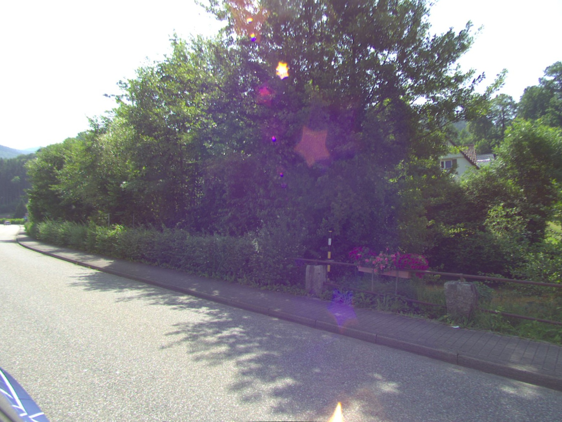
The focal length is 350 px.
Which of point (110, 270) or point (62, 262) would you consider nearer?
point (110, 270)

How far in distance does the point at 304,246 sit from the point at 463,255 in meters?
12.5

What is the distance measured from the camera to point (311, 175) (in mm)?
9591

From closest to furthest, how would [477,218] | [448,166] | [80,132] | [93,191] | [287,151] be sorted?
[287,151] < [448,166] < [477,218] < [93,191] < [80,132]

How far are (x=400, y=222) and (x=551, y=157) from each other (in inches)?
485

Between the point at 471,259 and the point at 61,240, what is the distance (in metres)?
22.1

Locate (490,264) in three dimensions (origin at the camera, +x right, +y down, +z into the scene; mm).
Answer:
(10472, 2619, 17350)

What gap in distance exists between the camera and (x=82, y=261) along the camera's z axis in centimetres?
1285

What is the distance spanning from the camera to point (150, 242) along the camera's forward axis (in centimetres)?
1129

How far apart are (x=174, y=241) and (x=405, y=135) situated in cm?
740

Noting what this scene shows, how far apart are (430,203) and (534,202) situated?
33.0 feet

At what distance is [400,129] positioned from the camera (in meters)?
9.88

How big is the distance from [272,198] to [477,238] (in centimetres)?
1205

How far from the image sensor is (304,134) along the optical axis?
8.82 metres

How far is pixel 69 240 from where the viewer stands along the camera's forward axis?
19673 mm

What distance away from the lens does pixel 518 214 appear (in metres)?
17.2

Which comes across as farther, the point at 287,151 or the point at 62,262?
the point at 62,262

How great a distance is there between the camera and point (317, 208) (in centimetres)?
979

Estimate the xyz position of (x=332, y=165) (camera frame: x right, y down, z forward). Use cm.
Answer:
(134, -114, 909)

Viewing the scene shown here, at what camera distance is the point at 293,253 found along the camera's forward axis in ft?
25.4

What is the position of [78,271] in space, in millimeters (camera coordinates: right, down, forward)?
(-6223, 1808, 10886)

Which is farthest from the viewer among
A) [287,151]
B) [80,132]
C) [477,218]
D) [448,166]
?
[80,132]
